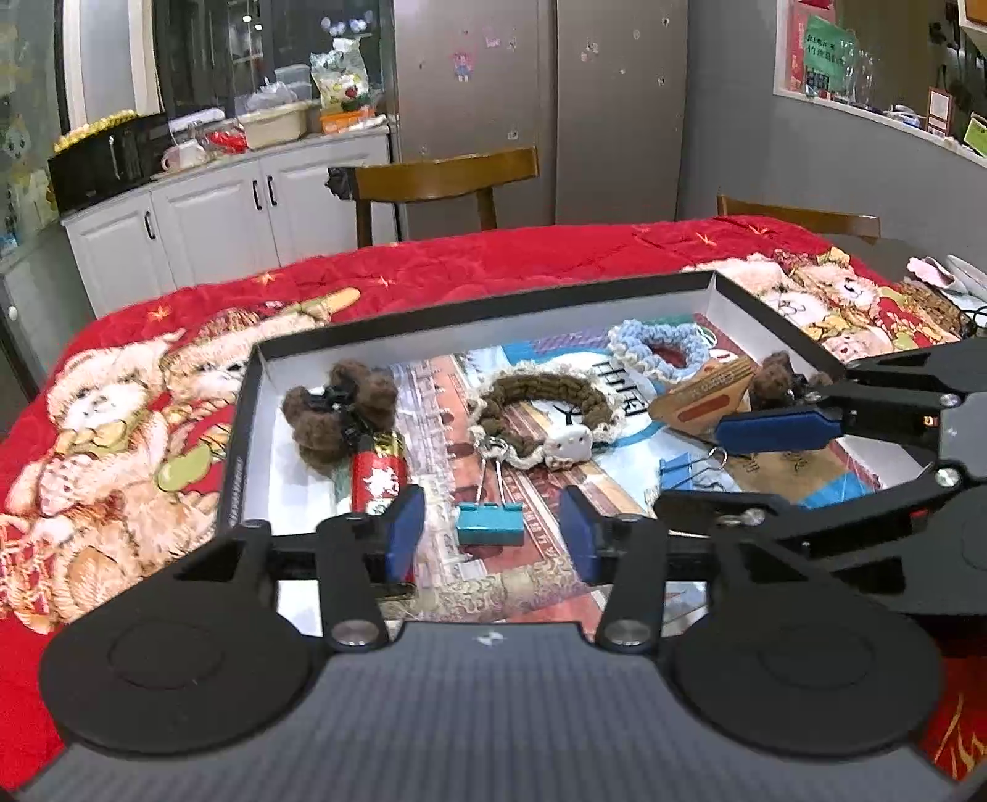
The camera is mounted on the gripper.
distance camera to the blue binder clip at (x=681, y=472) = 19.9 cm
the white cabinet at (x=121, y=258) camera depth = 127.6 cm
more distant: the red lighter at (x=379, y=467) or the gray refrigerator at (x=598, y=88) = The gray refrigerator
